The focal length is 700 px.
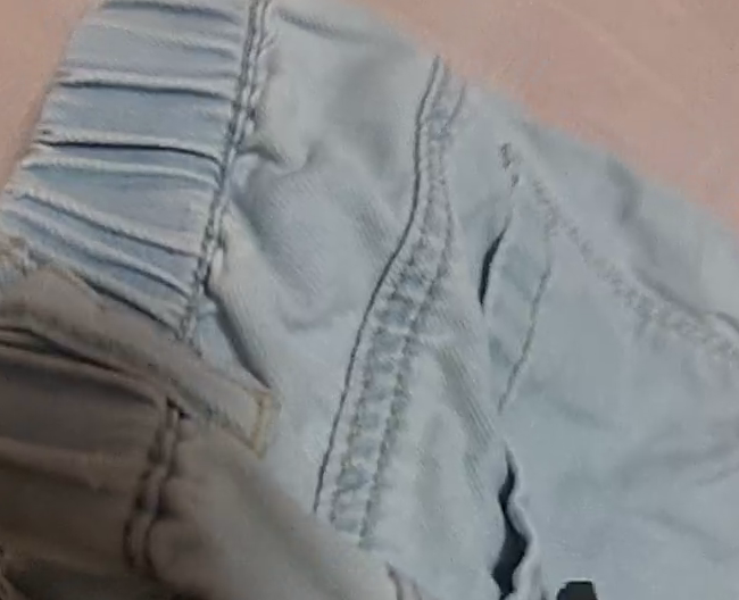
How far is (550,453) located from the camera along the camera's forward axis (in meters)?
0.147

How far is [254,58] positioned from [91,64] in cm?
3.4

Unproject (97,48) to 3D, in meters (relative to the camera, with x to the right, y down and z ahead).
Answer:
(-0.059, -0.055, 0.135)

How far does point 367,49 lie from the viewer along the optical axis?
0.516 feet

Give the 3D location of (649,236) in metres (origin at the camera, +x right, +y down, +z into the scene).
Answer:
(0.079, -0.020, 0.188)

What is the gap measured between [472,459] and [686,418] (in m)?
0.075

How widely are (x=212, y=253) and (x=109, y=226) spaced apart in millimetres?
19

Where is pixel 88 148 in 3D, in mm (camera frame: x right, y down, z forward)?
(-53, -30, 122)

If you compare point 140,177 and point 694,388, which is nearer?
point 140,177

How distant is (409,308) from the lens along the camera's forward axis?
0.439ft

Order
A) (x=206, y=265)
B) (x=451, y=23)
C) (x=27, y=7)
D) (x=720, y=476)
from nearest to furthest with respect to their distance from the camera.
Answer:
(x=206, y=265)
(x=27, y=7)
(x=720, y=476)
(x=451, y=23)

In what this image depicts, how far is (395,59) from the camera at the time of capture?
0.158 m

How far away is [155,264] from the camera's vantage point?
4.54 inches

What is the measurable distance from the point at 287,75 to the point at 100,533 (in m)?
0.099

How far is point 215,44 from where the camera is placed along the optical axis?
0.139m

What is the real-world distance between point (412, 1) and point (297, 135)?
3.42 inches

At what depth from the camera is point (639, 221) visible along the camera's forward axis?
7.41 inches

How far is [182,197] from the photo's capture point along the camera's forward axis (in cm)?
12.3

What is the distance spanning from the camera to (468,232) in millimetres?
155

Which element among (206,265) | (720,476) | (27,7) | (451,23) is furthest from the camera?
(451,23)

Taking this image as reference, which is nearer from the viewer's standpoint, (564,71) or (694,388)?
(694,388)

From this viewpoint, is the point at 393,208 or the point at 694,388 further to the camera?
the point at 694,388

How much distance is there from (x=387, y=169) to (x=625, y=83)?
0.469ft
